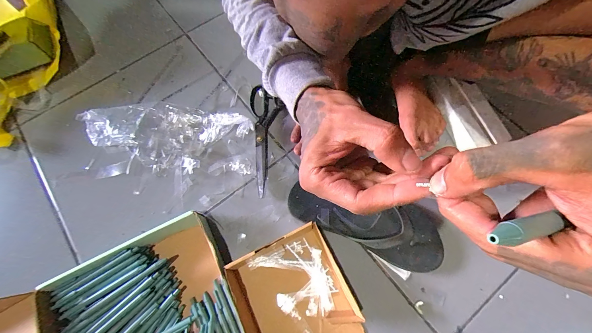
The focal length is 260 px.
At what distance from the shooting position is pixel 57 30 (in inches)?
20.64

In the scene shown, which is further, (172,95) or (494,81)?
(172,95)

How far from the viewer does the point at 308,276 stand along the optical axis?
16.94 inches

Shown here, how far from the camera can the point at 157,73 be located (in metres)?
0.571

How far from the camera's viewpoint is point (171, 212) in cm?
46.8

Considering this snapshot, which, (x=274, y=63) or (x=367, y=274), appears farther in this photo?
(x=367, y=274)

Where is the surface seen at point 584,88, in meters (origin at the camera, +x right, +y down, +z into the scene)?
(0.282, -0.076, 0.252)

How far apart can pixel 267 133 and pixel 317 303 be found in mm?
316

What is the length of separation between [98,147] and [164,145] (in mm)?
126

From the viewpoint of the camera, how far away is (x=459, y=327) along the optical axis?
0.400m

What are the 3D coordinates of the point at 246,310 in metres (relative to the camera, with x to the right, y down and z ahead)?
(-0.079, 0.226, 0.405)

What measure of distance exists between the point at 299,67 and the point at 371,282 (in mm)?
356

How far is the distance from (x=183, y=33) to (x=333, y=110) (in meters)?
0.573

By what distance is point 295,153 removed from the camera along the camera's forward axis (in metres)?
0.499

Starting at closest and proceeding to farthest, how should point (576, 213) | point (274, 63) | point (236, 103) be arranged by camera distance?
point (576, 213)
point (274, 63)
point (236, 103)

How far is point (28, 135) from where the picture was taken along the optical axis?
54.6cm

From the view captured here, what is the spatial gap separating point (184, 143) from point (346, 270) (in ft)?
1.233

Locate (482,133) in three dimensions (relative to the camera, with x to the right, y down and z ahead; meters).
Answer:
(0.339, -0.060, 0.468)

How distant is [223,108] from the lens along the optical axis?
1.739ft

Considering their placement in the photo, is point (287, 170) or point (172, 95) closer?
point (287, 170)

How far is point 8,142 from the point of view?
20.56 inches

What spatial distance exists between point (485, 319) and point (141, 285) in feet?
1.745

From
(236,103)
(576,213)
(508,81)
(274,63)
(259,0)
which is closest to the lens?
(576,213)
